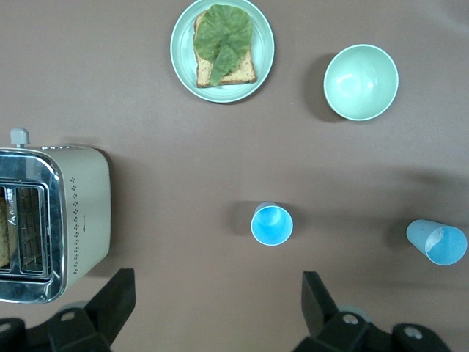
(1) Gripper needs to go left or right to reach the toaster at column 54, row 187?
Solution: left
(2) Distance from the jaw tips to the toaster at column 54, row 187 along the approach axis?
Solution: 11 inches
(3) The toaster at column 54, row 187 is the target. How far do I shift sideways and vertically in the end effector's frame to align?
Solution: left 11 inches; up 1 inch
